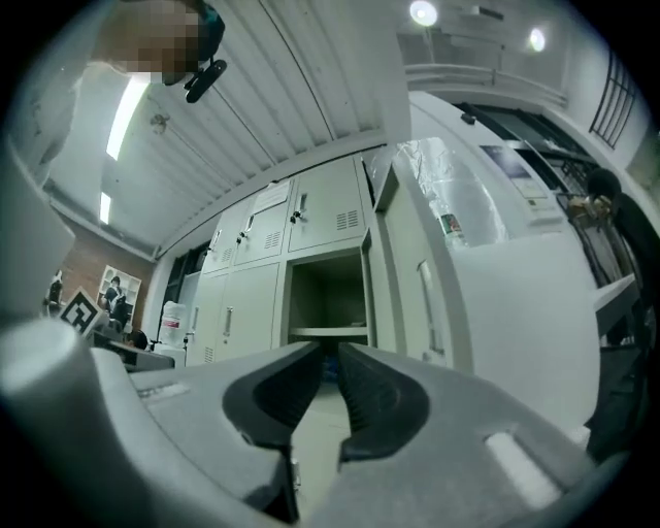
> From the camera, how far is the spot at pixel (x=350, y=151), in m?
1.324 m from the camera.
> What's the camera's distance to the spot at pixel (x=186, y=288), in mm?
2339 mm or so.
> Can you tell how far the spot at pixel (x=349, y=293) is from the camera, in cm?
Roughly 73.6 cm from the viewpoint.
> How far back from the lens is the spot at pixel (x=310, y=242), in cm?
Looks like 49.0 cm.
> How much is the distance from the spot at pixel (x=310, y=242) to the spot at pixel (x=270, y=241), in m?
My estimate is 0.185 m.
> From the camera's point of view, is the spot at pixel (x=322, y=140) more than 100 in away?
Nope
